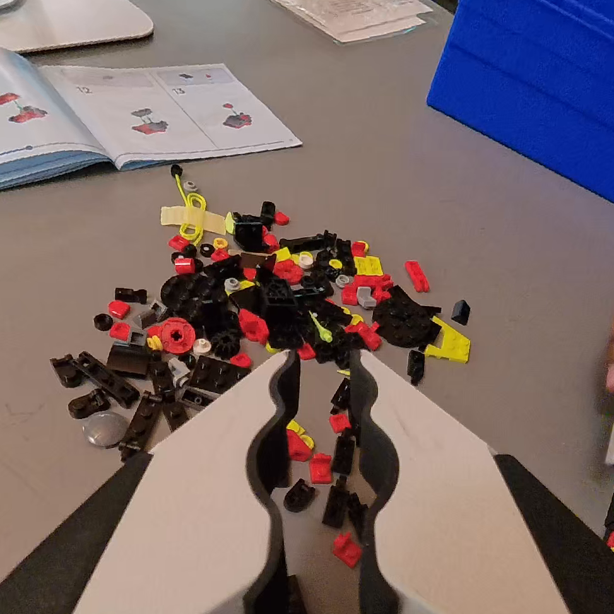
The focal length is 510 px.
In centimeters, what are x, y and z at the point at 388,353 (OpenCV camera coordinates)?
(4.4, 2.8, 26.8)

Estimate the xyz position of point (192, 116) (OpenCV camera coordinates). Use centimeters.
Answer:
(-7.4, -11.9, 37.6)

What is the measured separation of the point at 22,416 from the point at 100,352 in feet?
0.14

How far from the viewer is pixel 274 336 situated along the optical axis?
247mm

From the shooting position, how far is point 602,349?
319mm

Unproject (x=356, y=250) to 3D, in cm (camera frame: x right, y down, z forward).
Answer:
(3.1, -2.9, 31.7)

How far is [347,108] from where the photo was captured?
45.2cm

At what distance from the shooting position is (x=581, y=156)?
466 mm

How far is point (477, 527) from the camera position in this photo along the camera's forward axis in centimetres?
7.3

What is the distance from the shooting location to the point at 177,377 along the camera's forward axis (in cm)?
21.3

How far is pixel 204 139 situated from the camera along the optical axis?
14.16 inches

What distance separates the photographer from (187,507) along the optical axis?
0.261 feet

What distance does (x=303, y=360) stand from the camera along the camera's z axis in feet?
0.82
